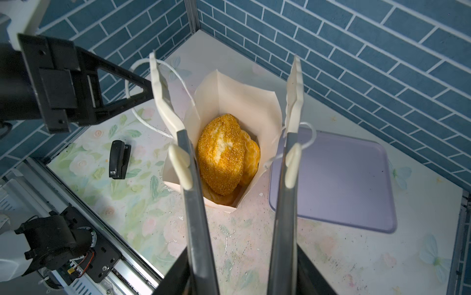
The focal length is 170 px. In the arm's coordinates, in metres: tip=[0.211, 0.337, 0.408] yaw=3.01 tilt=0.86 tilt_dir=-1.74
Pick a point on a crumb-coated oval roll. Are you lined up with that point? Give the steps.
Crumb-coated oval roll: at (221, 149)
Going straight down, the gripper lands at: (231, 233)
Offset right in the image ≈ -0.022 m
Offset up in the image ≈ 0.138 m
Image right, in the arm's axes = (cos(yaw), sin(yaw)) = (cos(3.01), sin(3.01)) = (-0.991, 0.131)
Image up, in the arm's axes = (-sin(yaw), cos(yaw)) = (-0.131, -0.991)
Move = offset right * image right + offset up * image up = -0.022 * (-0.991, 0.131) + 0.138 * (-0.131, -0.991) = (0.004, -0.140) m
Goal = tip + move = (0.211, 0.337) + (0.004, -0.140) = (0.215, 0.197) m
Distance to move = sqrt(0.004^2 + (-0.140)^2) = 0.140 m
Lined up (within 0.02 m)? 0.140 >= 0.02, so no
